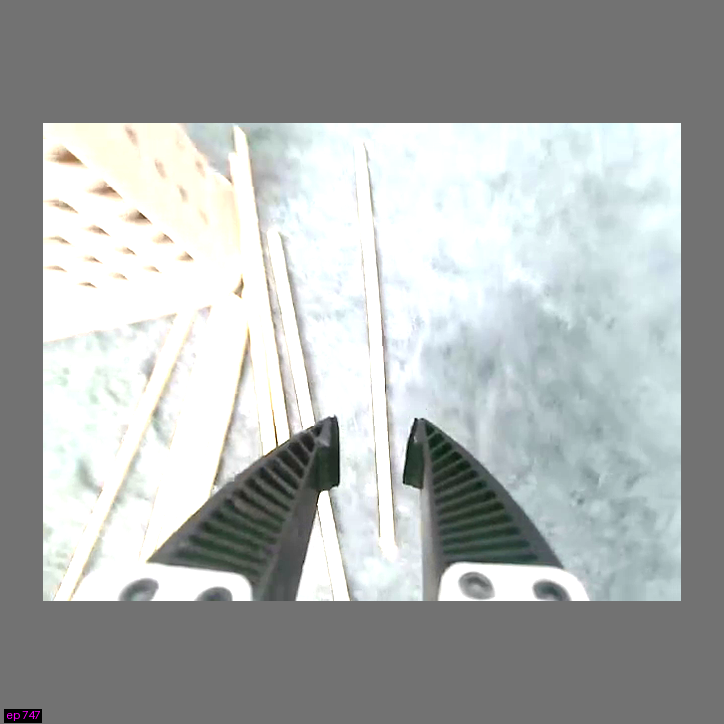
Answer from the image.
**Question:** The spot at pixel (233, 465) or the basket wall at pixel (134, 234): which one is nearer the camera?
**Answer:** basket wall at pixel (134, 234)

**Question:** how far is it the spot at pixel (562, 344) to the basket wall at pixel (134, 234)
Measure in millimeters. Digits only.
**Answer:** 184

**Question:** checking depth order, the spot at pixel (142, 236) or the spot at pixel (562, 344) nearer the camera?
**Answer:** spot at pixel (142, 236)

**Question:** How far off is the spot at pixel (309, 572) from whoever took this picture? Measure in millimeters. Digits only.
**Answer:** 200

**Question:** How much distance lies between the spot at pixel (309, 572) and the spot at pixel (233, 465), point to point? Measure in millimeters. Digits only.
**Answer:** 61

